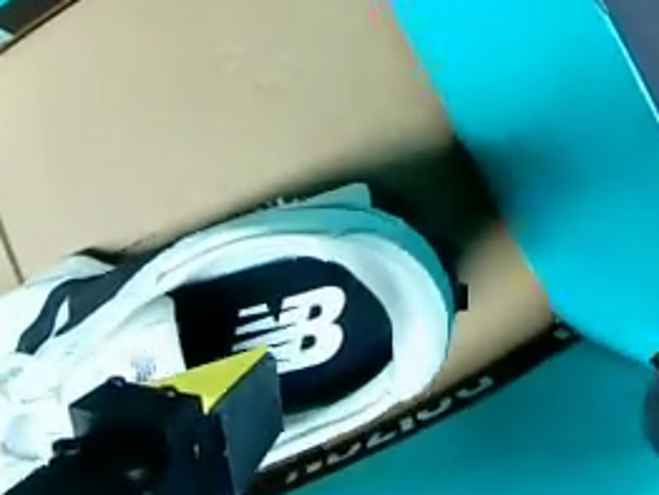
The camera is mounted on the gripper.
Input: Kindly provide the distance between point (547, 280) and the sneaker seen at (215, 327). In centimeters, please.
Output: 14.9 cm
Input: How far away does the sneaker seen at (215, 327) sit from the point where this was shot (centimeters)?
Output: 21.5 cm
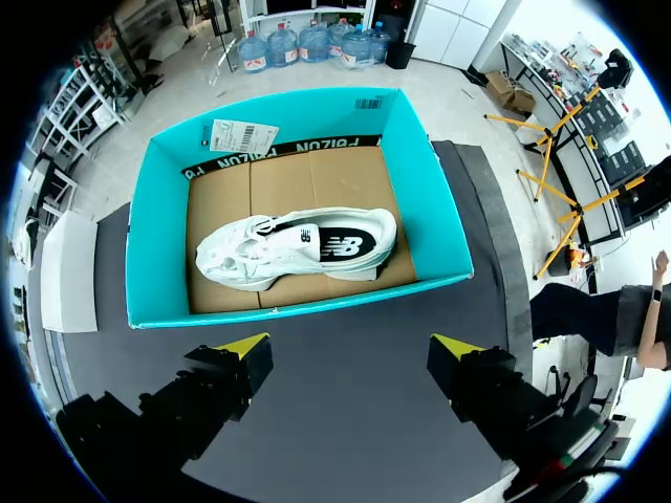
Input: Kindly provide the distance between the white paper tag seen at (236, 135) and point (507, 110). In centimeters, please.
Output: 292.4 cm
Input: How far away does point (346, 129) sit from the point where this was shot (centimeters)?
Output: 33.1 cm
